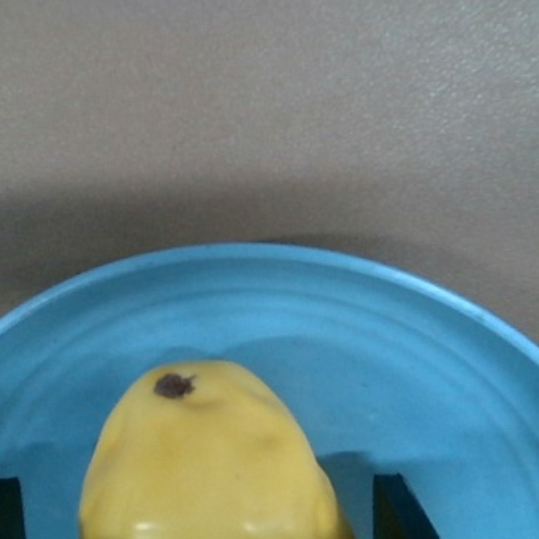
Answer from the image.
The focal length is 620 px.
Input: gripper has to go left to reach the blue plate at (400, 378)?
Output: No.
Input: distance camera the blue plate at (400, 378)
Reply in plain English.
Output: The camera is 0.151 m from the blue plate at (400, 378).
